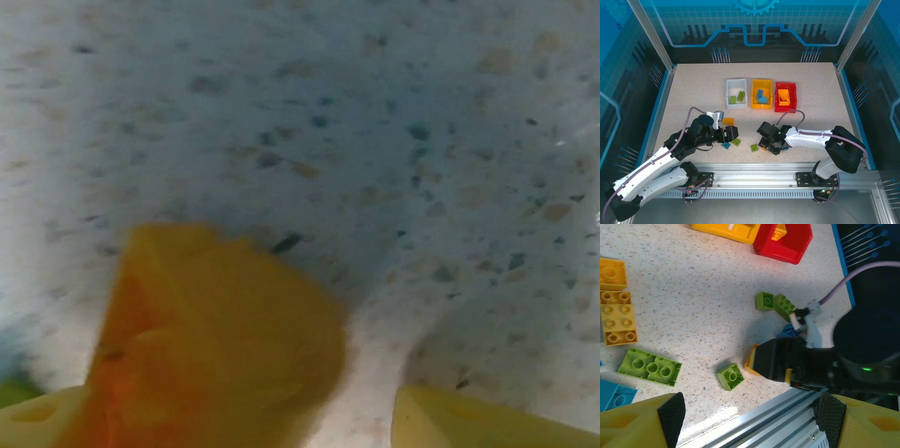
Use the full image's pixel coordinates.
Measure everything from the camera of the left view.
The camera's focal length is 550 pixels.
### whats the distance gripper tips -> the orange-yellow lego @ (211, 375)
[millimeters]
26 mm

